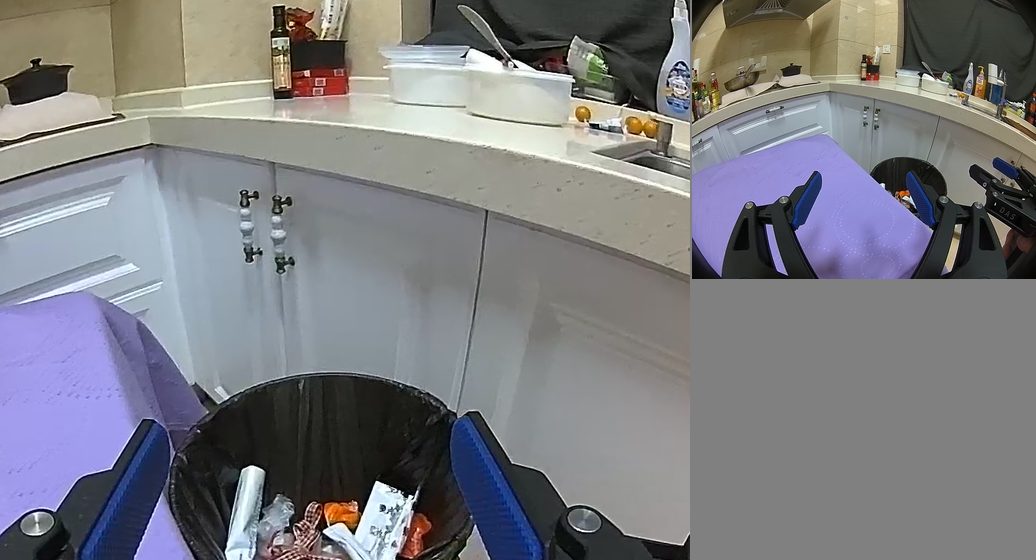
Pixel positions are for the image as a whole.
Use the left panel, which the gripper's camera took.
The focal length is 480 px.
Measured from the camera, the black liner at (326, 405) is 0.494m away.
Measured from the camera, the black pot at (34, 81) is 0.872m away.
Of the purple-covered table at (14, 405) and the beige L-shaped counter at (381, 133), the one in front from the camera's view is the purple-covered table.
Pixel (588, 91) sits 0.783m from the camera.
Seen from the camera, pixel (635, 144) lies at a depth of 0.582m.
